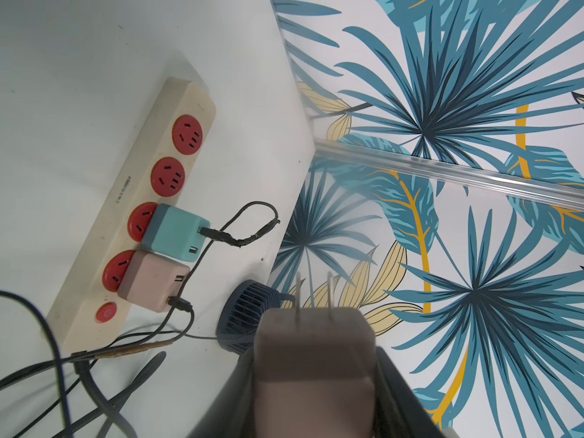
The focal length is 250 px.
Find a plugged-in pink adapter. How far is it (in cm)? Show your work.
Location: (154, 276)
Endpoints: (126, 271), (177, 291)
Span in pixels = √((177 - 126)² + (291 - 271)²) = 55 px
Actual span ≈ 4.8 cm
Distance = focal length · actual span / span in pixels = 250 · 4.8 / 55 = 21.8 cm
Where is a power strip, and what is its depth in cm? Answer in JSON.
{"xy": [86, 317], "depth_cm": 20.3}
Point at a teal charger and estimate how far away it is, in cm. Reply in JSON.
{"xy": [172, 238], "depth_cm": 22.3}
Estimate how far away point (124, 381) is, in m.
0.287
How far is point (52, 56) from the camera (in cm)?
16.7
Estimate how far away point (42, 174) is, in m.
0.178
